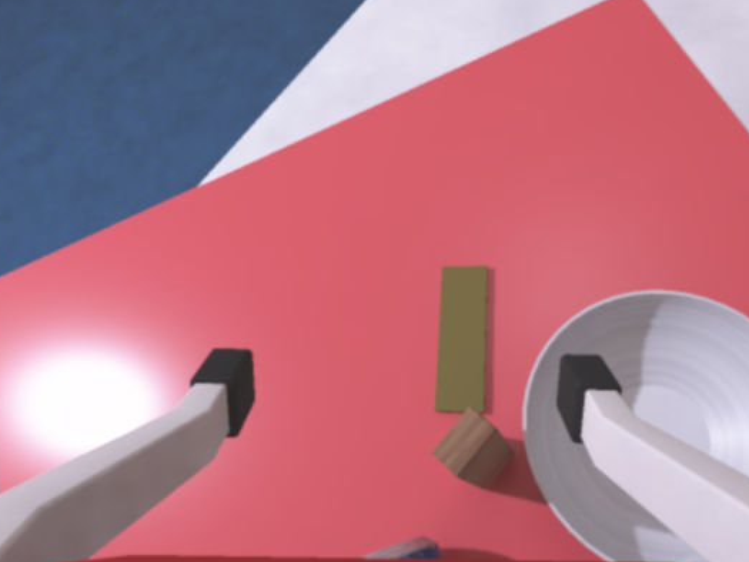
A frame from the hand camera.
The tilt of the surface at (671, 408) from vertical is 90 deg.
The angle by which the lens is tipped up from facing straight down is 26 deg.
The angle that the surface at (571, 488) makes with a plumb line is 45 deg.
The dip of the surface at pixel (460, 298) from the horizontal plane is 0 deg.
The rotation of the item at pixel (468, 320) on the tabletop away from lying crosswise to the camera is 85 deg.
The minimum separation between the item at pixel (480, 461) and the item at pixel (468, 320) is 1.1 centimetres.
